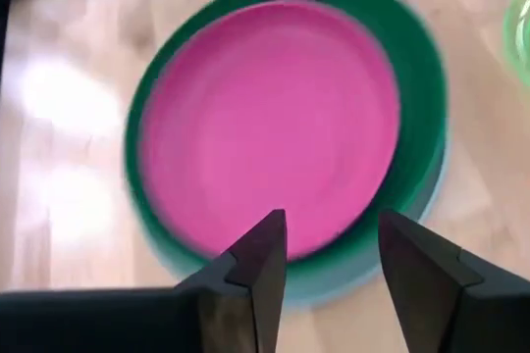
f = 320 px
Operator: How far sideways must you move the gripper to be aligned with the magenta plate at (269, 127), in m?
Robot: The TCP must translate sideways to align with the magenta plate at (269, 127), by 0.034 metres to the left.
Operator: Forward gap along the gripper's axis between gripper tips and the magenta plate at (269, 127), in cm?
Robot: The fingertips would draw level with the magenta plate at (269, 127) after a forward move of 14.8 centimetres.
